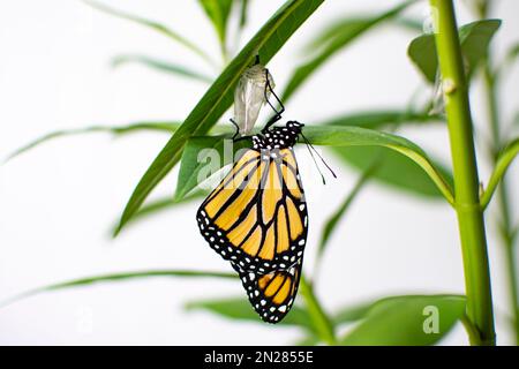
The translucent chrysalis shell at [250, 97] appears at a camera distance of 31.8 cm.
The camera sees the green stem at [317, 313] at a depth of 41.0 cm.
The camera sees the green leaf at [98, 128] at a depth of 39.0 cm.
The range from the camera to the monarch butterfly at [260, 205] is 34.8 cm.
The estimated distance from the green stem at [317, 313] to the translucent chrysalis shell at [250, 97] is 12.6 cm.
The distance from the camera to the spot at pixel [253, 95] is 31.8 cm.
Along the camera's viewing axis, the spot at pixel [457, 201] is 31.4 cm out.
